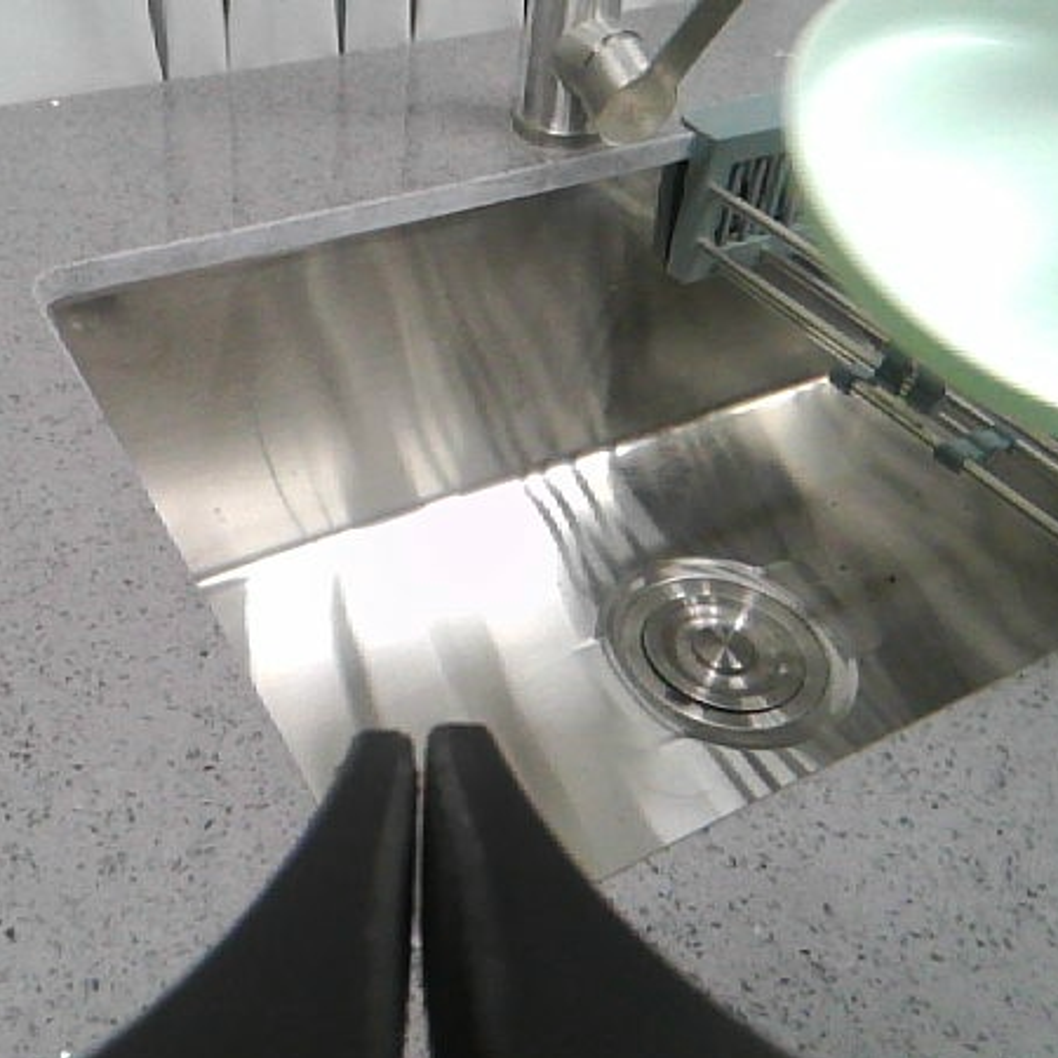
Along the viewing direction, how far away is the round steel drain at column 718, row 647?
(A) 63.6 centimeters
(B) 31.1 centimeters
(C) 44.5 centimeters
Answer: (A)
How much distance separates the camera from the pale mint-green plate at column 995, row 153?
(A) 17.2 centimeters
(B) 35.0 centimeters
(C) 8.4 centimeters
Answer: (B)
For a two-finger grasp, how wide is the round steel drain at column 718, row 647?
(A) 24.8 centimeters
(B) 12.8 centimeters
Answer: (B)
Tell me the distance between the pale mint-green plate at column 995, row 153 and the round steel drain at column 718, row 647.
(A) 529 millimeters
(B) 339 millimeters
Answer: (B)
